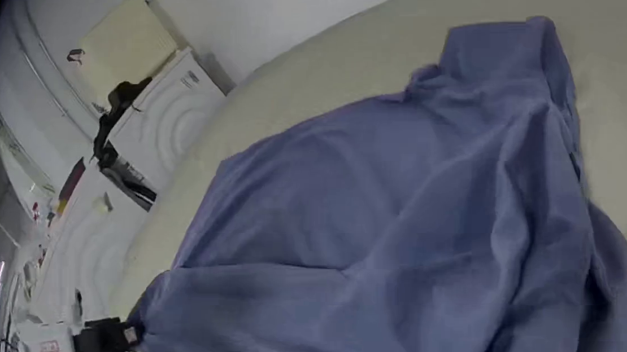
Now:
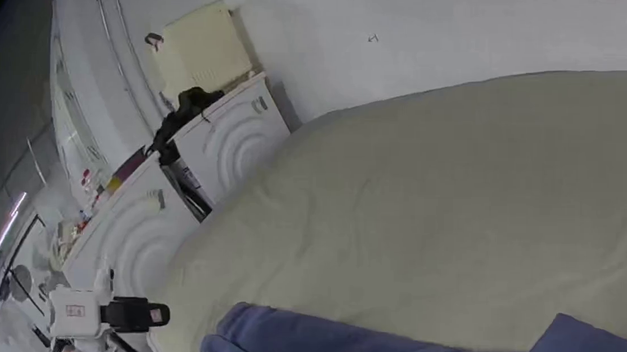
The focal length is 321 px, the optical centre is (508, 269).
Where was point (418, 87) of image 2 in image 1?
[348, 15]
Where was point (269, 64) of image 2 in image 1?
[194, 39]
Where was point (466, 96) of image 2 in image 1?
[394, 5]
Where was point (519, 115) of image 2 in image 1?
[447, 4]
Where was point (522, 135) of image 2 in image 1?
[448, 17]
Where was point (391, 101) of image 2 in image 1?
[320, 35]
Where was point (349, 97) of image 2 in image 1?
[280, 44]
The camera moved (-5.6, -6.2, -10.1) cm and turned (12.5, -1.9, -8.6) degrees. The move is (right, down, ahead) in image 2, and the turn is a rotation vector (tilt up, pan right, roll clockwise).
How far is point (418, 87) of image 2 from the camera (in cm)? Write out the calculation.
Match in image 1: (348, 15)
Lens distortion: too large to triangulate
Depth by eye ≈ 114.4 cm
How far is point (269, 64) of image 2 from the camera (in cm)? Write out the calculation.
Match in image 1: (194, 39)
Lens distortion: too large to triangulate
Depth by eye ≈ 109.8 cm
